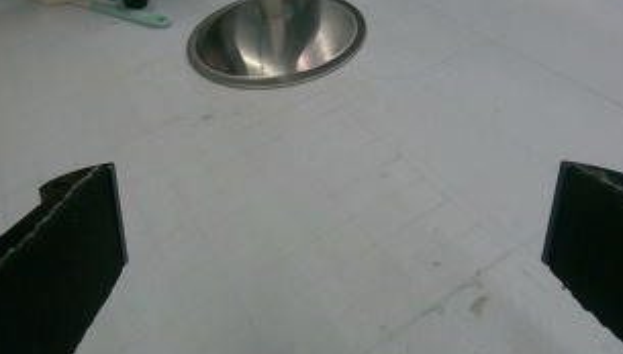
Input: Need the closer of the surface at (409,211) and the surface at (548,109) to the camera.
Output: the surface at (409,211)
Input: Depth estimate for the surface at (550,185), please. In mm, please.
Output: 233 mm
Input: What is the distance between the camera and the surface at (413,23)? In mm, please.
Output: 353 mm
